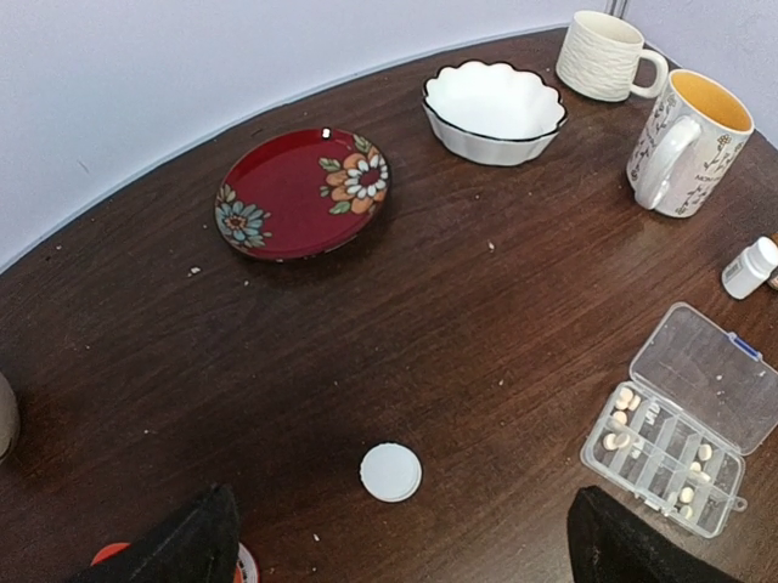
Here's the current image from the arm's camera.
Operator: To grab the small white bottle at pixel [755, 264] from the side while staying clear of the cap at pixel [390, 473], approach from its right or left side, camera's view?
A: right
B: left
Robot: A
Operator: In the camera image, which way should you not move to go from the small white bottle at pixel [755, 264] toward the cap at pixel [390, 473], right or left?
A: right
B: left
Robot: A
Operator: If a banner gradually covered the image from the top down, which of the small white bottle at pixel [755, 264] or the cap at pixel [390, 473] would be hidden first?
A: the cap
B: the small white bottle
Robot: B
